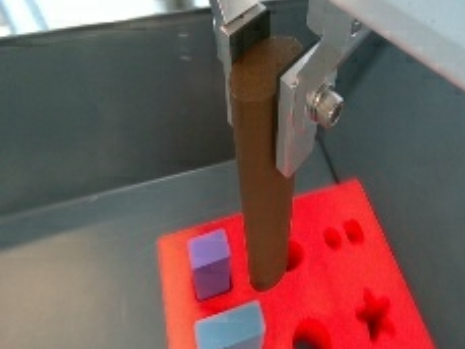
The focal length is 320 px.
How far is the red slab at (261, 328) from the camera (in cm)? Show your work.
Real size: about 23.2 cm
Edge pixels: (169, 339), (418, 312)
Size in pixels = sqrt((418 - 169)^2 + (339 - 312)^2) = 250 px
Distance from the camera = focal length * real size / size in pixels = 320 * 23.2 / 250 = 29.7 cm
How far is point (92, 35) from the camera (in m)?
0.314
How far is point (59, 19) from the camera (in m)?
0.330
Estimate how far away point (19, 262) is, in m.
0.349
